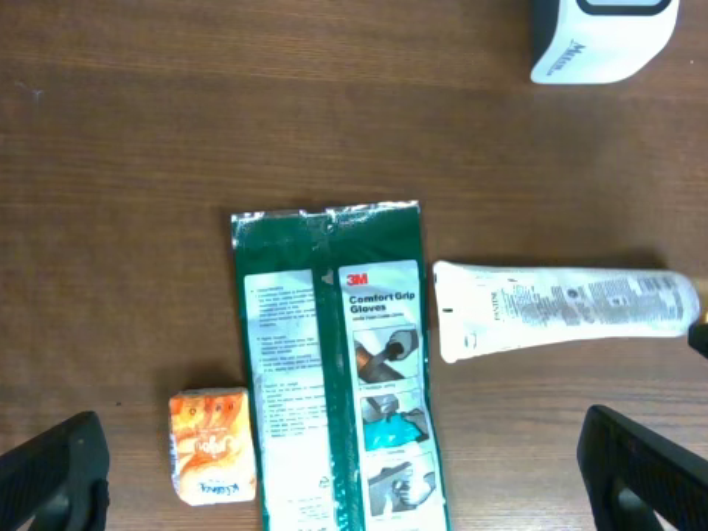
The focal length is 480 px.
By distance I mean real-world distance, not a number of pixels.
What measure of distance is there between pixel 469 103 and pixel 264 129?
165mm

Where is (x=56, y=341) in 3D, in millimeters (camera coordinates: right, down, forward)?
(-214, 55, 339)

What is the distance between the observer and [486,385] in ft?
1.233

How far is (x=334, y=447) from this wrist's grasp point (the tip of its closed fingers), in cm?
26.7

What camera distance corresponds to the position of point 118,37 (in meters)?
0.356

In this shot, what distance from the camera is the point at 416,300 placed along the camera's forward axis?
14.38 inches

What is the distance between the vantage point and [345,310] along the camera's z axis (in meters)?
0.353

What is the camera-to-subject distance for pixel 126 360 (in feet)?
1.128

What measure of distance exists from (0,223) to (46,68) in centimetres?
11.9

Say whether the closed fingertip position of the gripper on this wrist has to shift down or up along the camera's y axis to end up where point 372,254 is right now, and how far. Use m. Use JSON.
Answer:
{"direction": "up", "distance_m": 0.042}

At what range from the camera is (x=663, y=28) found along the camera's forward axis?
0.342 m

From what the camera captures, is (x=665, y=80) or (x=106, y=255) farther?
(x=665, y=80)

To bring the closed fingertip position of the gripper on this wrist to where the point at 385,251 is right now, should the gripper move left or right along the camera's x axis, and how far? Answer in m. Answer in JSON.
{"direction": "right", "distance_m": 0.026}

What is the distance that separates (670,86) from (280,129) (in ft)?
1.095

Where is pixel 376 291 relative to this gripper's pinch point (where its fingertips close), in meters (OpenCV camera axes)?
(0.019, -0.015, 0.263)

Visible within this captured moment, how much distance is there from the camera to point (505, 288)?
0.362 m

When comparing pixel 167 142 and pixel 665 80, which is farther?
pixel 665 80

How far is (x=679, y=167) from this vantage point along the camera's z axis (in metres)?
0.407

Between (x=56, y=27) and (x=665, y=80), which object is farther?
(x=665, y=80)

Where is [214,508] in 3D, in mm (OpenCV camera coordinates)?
(-102, 177, 346)

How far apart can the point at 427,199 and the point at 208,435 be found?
235 millimetres

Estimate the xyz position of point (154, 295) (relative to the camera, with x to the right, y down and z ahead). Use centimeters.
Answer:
(-14.7, 2.2, 34.9)

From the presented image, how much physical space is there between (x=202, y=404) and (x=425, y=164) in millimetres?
243

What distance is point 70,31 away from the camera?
1.155 feet

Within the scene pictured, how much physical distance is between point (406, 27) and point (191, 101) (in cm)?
18.0
